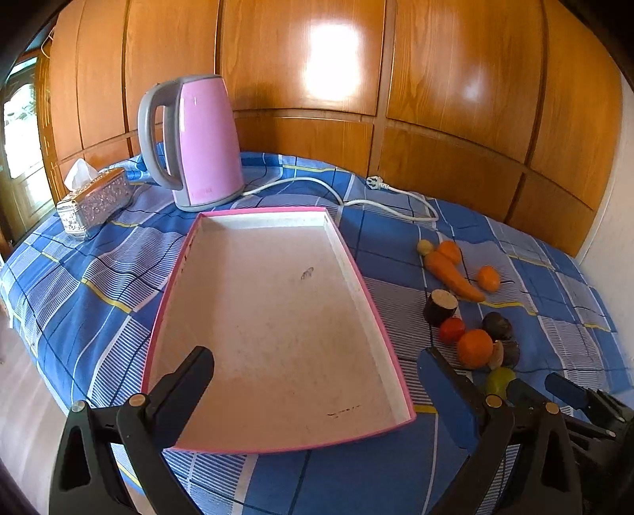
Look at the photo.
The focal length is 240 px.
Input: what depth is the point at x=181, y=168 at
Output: 0.326 m.
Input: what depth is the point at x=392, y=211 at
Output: 0.370 m.
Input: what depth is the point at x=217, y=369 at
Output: 0.179 m.
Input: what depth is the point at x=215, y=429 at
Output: 0.141 m.
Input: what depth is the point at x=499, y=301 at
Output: 0.268 m.
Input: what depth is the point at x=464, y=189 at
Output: 0.471 m.
